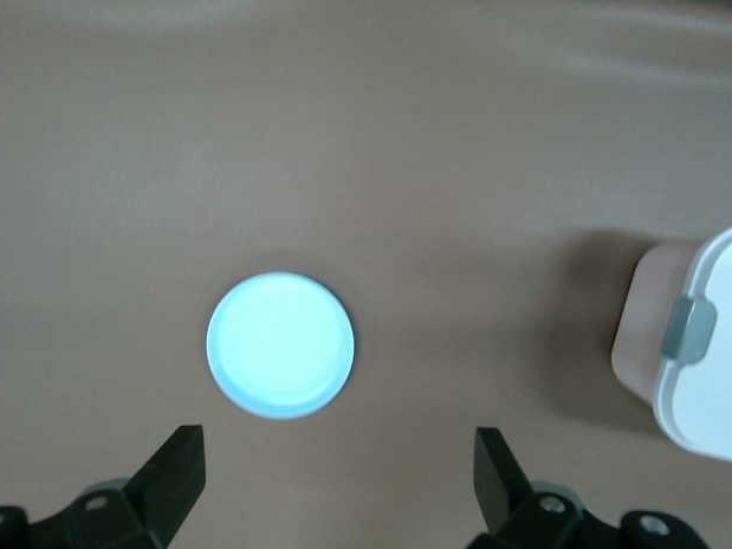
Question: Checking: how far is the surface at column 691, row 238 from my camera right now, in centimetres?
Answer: 58.6 cm

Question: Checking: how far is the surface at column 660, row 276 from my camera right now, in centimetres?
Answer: 51.4 cm

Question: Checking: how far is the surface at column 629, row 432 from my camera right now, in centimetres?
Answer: 61.3 cm

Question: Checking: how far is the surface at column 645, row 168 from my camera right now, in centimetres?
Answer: 57.7 cm

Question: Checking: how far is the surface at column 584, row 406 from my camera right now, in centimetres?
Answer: 60.9 cm

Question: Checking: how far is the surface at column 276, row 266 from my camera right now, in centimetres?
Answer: 58.7 cm

